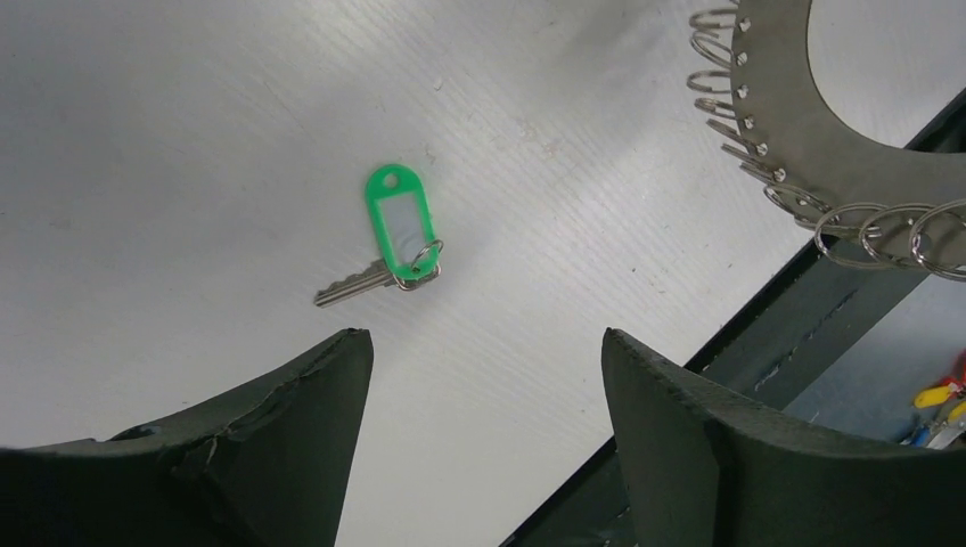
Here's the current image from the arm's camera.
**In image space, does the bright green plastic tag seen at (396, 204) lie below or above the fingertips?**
above

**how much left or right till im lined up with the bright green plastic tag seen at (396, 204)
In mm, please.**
left 35 millimetres

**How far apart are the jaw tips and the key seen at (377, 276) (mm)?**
77 millimetres

